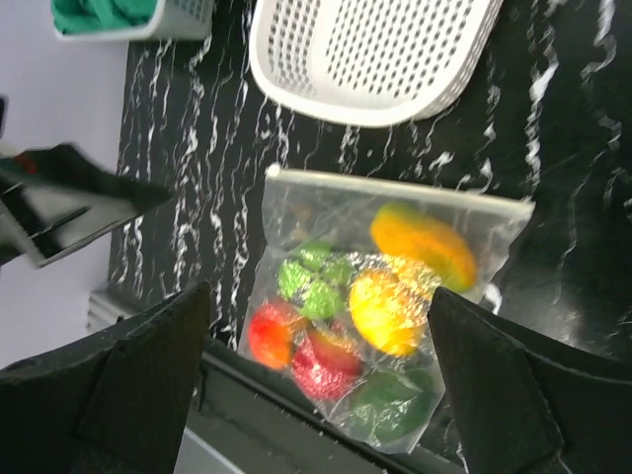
1. Is the width of the green fruit @ x=314, y=276 smaller than 1 inch?
A: Yes B: No
B
2. quick one: in the image, would the green fruit @ x=314, y=276 go down or up to get to the white basket @ x=369, y=63?
A: up B: down
A
3. In image coordinates, must the white basket @ x=369, y=63 move up or down to reach the bag @ x=360, y=251?
A: up B: down
B
